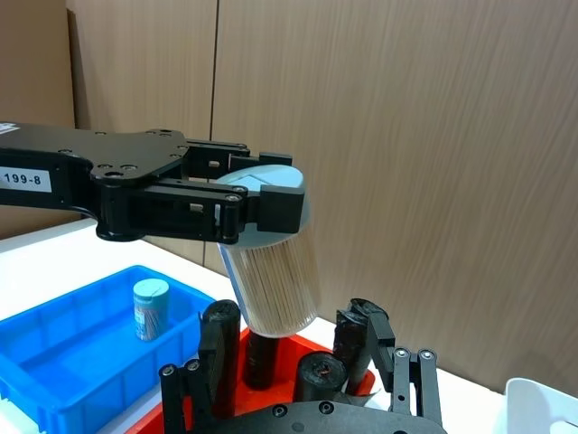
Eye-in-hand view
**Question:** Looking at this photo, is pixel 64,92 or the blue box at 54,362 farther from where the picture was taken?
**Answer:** pixel 64,92

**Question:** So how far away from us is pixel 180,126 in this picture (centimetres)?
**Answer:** 69.4

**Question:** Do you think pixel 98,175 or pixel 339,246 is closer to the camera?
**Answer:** pixel 98,175

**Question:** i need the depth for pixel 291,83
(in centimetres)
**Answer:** 56.7

